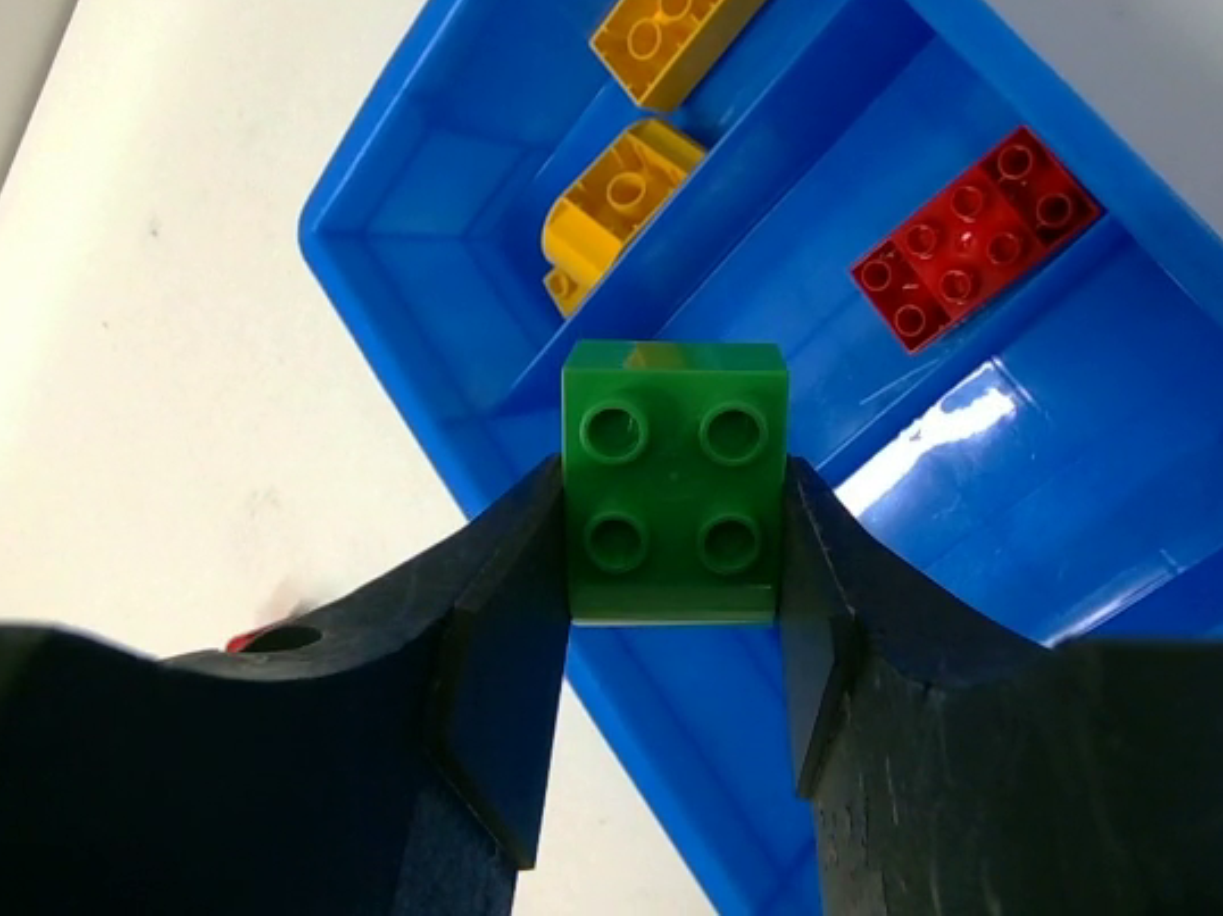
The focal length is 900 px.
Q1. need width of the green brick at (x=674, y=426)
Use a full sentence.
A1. The real width of the green brick at (x=674, y=426) is roughly 3.1cm.

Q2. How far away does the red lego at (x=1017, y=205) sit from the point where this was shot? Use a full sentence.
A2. The distance from the camera to the red lego at (x=1017, y=205) is 23.5cm.

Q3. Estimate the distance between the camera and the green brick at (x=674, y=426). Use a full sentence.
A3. The range from the camera to the green brick at (x=674, y=426) is 12.5cm.

